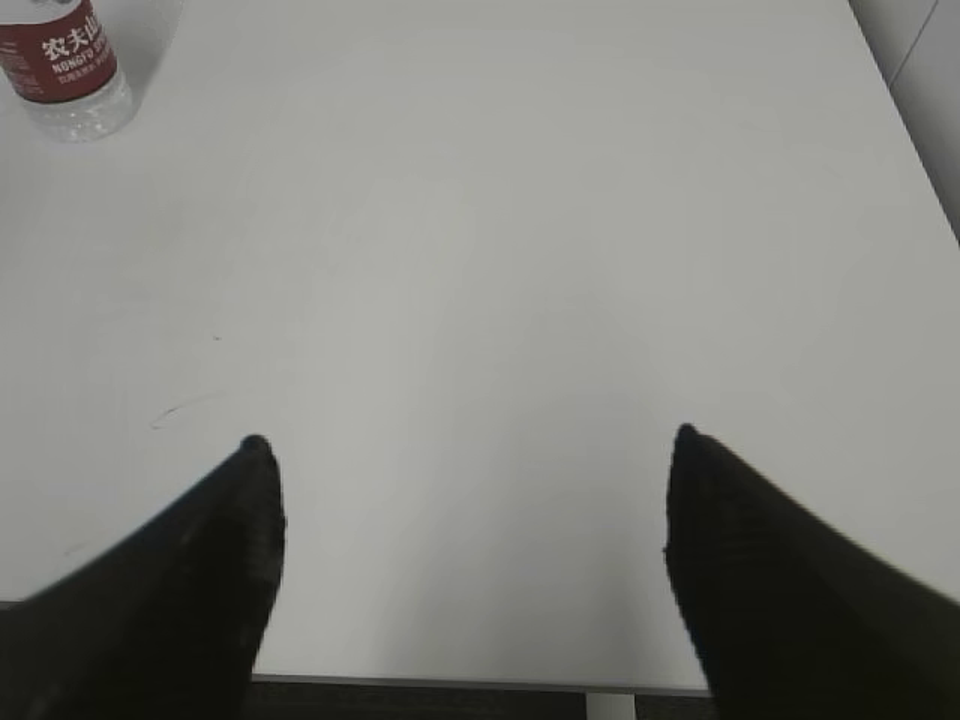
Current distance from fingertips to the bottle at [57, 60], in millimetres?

About 438mm

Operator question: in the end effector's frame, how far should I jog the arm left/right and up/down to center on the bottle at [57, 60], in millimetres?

Left 237mm, up 39mm

